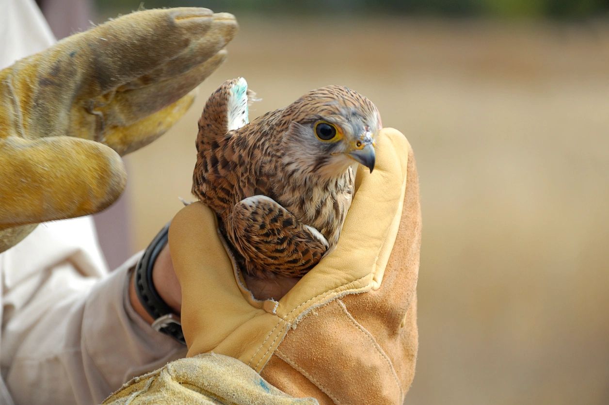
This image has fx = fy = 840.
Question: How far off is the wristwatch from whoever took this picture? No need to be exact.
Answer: 49 centimetres.

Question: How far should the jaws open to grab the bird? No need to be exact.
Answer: 8 centimetres.

